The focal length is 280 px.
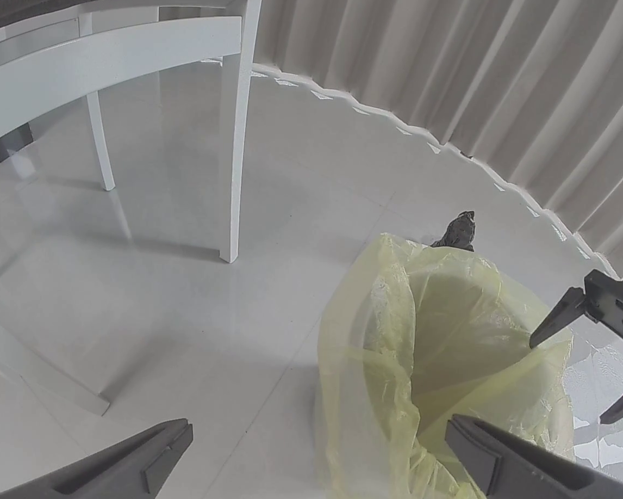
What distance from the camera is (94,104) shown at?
451 mm

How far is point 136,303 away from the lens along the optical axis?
0.426 m

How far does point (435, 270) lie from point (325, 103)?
123.2 centimetres

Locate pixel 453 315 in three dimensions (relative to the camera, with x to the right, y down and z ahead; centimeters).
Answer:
(16.3, 7.3, 29.4)

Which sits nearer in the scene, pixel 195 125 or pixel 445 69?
pixel 195 125

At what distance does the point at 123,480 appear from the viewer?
4.7 centimetres

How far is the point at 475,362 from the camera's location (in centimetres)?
29.1

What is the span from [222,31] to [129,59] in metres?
0.109

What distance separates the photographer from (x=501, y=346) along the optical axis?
0.878 ft

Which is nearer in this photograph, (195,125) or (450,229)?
(450,229)

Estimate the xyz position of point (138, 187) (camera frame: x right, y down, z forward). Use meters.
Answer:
(-0.418, -0.159, 0.617)

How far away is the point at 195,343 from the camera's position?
1.339 ft

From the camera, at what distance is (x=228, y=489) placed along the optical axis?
278 mm

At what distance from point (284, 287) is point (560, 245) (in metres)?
1.249

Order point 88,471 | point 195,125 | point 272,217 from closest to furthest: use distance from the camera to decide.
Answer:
point 88,471
point 272,217
point 195,125

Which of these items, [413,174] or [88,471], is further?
[413,174]

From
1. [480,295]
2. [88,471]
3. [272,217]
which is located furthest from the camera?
[272,217]

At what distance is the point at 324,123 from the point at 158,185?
71.4cm

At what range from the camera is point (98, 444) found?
0.269 metres

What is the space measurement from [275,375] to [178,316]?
18.8 centimetres

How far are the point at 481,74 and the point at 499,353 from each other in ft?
4.025

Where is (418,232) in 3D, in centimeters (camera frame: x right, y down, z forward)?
(29.1, -4.9, 74.1)

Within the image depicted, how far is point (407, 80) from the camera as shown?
1.189m
